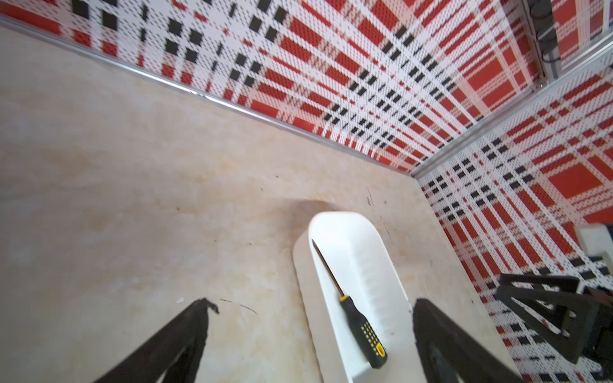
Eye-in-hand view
Measured from the fingertips, the screwdriver at (x=367, y=339) is 10.6 inches away.
